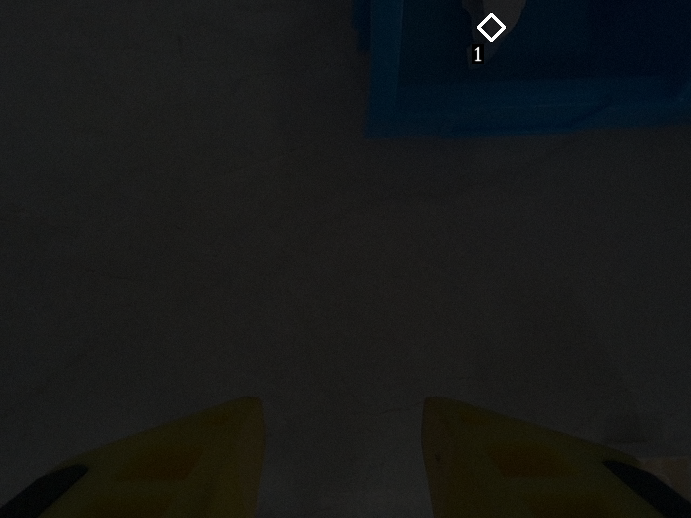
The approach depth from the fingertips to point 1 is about 17.8 cm.
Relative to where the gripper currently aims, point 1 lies 7.8 cm to the right and 8.5 cm up.
